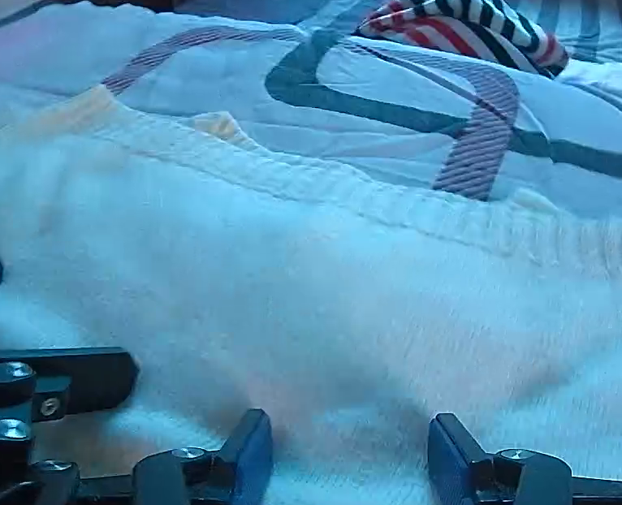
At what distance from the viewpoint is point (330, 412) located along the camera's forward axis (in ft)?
0.55

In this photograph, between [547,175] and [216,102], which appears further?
[216,102]

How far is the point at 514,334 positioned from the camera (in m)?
0.18

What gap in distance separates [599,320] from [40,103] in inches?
13.04

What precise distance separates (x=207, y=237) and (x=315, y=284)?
0.05 meters

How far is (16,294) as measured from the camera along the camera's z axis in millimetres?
207

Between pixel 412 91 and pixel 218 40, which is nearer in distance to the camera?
pixel 412 91

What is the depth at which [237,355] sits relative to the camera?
18.5 cm

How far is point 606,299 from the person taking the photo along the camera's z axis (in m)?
0.20

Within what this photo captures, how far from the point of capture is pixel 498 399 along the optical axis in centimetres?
16.7

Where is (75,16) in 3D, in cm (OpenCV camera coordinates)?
(-20.8, -20.7, 47.4)

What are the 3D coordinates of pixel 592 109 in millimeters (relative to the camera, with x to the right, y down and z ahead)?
(159, -84, 312)

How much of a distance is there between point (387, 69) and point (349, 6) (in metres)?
1.04

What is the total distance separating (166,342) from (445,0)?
0.73 m

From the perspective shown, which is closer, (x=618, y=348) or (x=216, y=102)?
(x=618, y=348)

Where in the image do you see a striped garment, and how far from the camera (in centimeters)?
(465,23), 75.5 centimeters

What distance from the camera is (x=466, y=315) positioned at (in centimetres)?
19.3

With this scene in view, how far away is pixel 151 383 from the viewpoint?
0.18m
